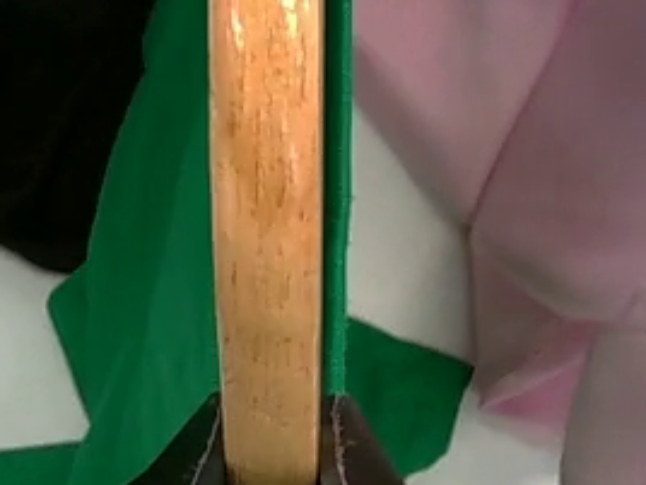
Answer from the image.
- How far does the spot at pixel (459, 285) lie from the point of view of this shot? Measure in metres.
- About 0.507 metres
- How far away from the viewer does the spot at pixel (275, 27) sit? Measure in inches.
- About 4.0 inches
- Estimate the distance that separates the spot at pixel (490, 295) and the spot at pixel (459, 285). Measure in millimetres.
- About 50 millimetres
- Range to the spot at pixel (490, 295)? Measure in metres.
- About 0.458 metres
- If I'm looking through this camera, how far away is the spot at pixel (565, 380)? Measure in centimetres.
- About 41.1 centimetres
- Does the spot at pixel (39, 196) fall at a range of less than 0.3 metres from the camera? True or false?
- False
